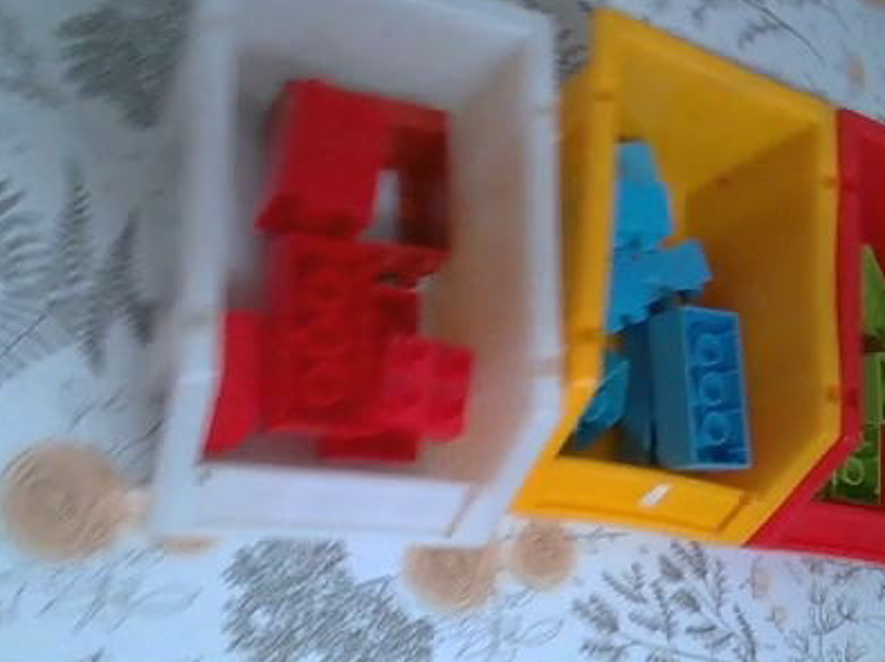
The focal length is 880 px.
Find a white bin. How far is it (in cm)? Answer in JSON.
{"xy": [286, 3], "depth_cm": 27.6}
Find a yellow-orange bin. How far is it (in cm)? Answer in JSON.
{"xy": [746, 146], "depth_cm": 37.1}
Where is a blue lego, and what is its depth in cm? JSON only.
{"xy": [697, 351], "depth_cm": 34.4}
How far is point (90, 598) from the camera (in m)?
0.29
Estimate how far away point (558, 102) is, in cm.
32.3
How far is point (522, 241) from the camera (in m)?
0.29
